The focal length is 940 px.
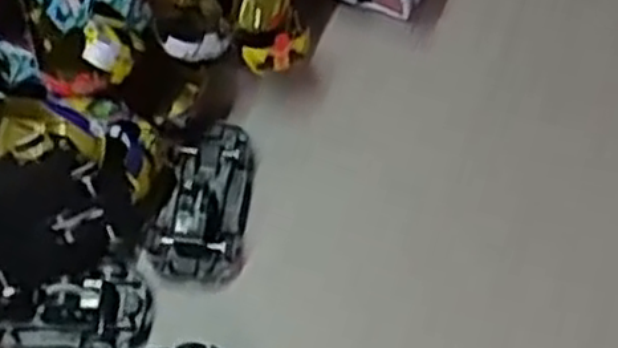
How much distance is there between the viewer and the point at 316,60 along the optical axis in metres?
0.39

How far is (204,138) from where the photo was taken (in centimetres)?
35.6

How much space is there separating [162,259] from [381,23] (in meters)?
0.14

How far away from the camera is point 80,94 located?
33.9 centimetres

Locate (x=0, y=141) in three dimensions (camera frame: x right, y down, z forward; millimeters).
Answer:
(-115, -12, 358)

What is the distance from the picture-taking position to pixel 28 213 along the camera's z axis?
31.8 cm

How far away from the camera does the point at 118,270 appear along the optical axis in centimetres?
33.0

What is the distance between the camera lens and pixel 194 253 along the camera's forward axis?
0.33 meters

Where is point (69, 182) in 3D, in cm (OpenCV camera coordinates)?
(-8.1, 0.3, 32.4)

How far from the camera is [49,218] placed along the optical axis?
0.32 metres

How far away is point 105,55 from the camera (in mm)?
334

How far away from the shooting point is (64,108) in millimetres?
340

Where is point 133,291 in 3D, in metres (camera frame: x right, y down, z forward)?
(-0.059, 0.040, 0.324)
